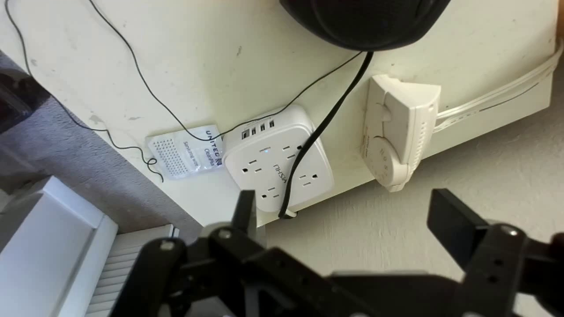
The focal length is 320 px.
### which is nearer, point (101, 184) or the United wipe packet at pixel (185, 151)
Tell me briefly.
Should be the United wipe packet at pixel (185, 151).

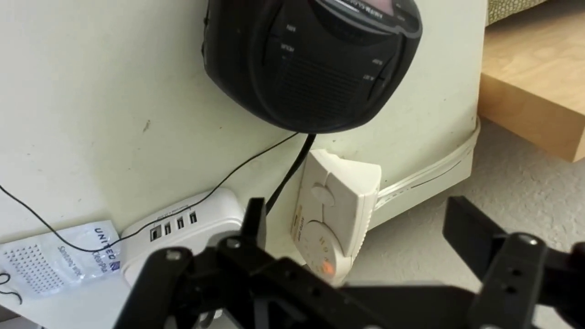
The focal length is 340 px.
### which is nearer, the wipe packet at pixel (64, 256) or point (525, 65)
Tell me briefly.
Should be the wipe packet at pixel (64, 256).

